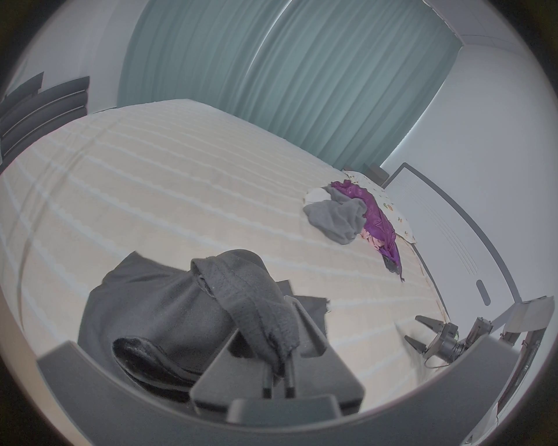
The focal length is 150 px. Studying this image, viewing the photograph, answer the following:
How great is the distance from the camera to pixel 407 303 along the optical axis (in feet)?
1.309

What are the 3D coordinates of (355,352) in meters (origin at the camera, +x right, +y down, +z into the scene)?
(0.150, 0.251, 0.214)

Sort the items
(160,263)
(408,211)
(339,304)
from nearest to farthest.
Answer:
1. (160,263)
2. (339,304)
3. (408,211)

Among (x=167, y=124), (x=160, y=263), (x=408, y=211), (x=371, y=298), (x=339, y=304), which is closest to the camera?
(x=160, y=263)

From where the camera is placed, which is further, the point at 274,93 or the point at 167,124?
the point at 274,93

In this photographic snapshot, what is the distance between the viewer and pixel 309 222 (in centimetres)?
42.7

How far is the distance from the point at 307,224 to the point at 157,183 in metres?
0.383

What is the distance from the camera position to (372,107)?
1082 millimetres

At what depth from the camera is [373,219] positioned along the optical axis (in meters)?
0.534

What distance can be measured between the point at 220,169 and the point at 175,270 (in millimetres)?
314

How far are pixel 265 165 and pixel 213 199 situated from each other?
31.8 centimetres

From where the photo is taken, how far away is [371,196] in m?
0.526

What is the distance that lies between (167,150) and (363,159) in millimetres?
1793

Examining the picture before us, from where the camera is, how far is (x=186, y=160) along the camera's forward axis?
1.169ft

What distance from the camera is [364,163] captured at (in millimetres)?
1526

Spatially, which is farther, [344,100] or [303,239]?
[344,100]

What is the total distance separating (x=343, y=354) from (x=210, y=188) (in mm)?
442

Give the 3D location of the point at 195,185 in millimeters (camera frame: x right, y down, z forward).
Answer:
(-191, -86, 314)

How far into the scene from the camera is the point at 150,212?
21.8cm

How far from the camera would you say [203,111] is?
0.769m

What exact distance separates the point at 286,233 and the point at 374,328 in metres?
0.316

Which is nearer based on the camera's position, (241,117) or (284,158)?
(284,158)

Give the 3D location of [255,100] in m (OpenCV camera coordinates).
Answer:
(-0.218, -1.146, 1.161)
